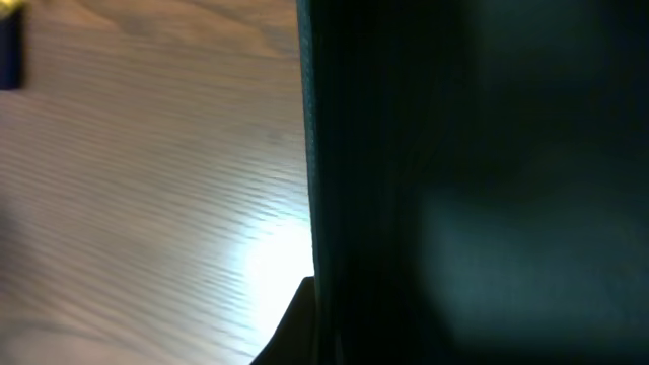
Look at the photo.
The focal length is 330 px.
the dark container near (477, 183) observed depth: 13.0 cm
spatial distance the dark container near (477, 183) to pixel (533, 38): 5.6 cm
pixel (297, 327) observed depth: 6.7 cm
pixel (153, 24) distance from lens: 16.2 cm
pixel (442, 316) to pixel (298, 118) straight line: 10.7 cm
